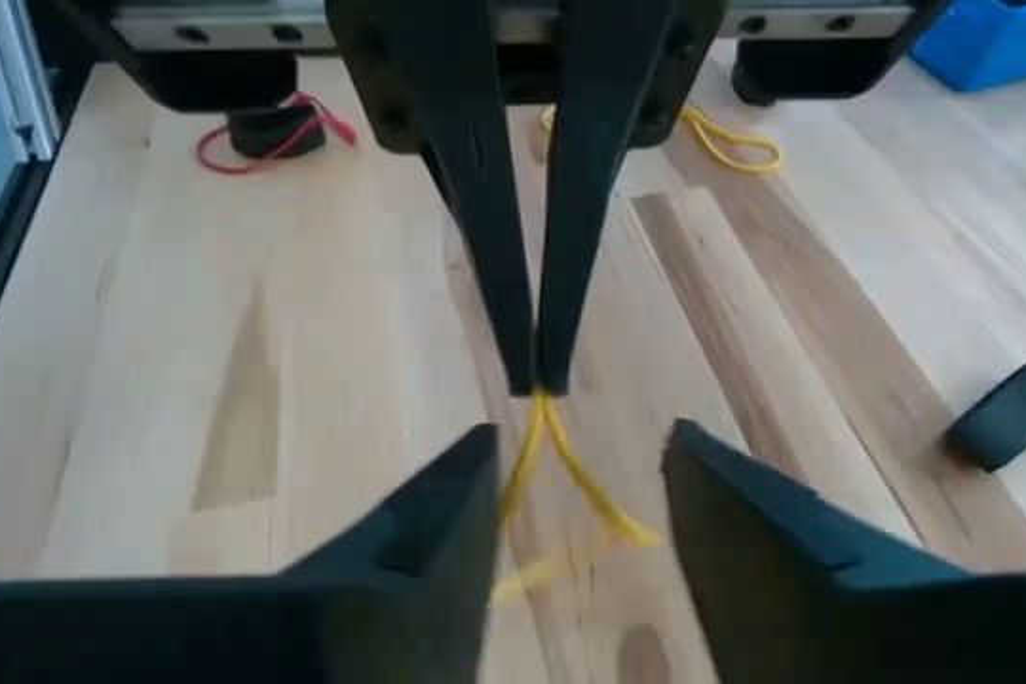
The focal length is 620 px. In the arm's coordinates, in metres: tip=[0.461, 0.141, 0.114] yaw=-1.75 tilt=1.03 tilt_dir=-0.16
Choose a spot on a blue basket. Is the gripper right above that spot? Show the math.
Blue basket: pixel (996, 44)
Spot straight below the gripper: (579, 623)
Offset right in the picture ≈ 0.258 m
Offset up in the picture ≈ 0.305 m
Picture right, in the arm's axes = (cos(yaw), sin(yaw)) = (cos(-1.75), sin(-1.75)) = (-0.178, -0.984)
Picture up, in the arm's axes = (-sin(yaw), cos(yaw)) = (0.984, -0.178)
Move = offset right × picture right + offset up × picture up = 0.258 × (-0.178, -0.984) + 0.305 × (0.984, -0.178) = (0.254, -0.308) m
Target = tip + move = (0.461, 0.141) + (0.254, -0.308) = (0.715, -0.167) m
Distance to move = √(0.254² + (-0.308)²) = 0.399 m
Lined up (within 0.02 m)? 0.399 ≥ 0.02, so no
